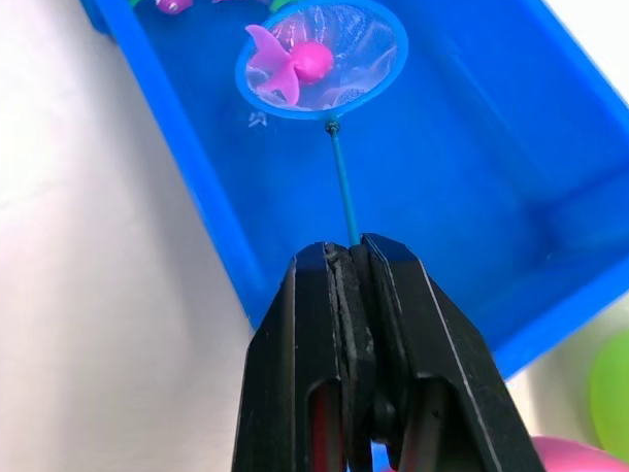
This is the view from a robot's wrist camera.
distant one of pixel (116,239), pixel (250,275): pixel (116,239)
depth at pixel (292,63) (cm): 17.5
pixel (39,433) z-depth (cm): 16.8
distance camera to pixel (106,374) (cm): 17.9
